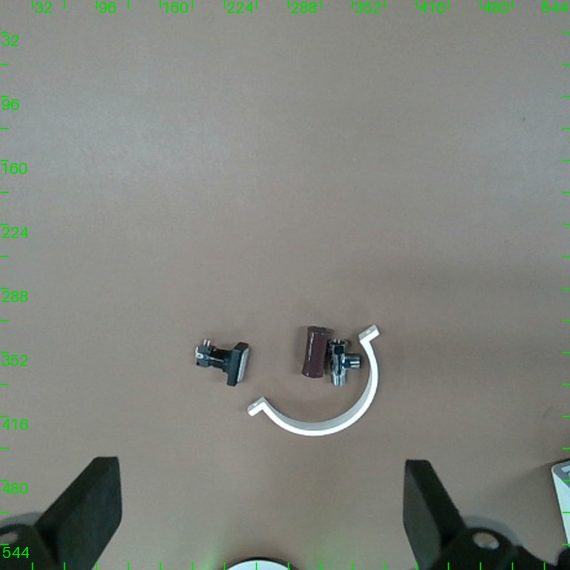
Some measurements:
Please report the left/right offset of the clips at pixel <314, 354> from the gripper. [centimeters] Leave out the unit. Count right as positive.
3.7
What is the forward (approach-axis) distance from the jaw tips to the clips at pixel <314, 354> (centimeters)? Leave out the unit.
43.9
